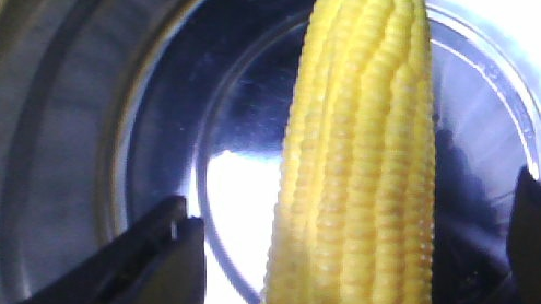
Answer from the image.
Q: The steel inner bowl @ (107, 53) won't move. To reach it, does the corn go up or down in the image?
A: up
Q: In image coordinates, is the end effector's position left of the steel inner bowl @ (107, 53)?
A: no
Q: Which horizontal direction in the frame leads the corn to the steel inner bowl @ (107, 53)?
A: left
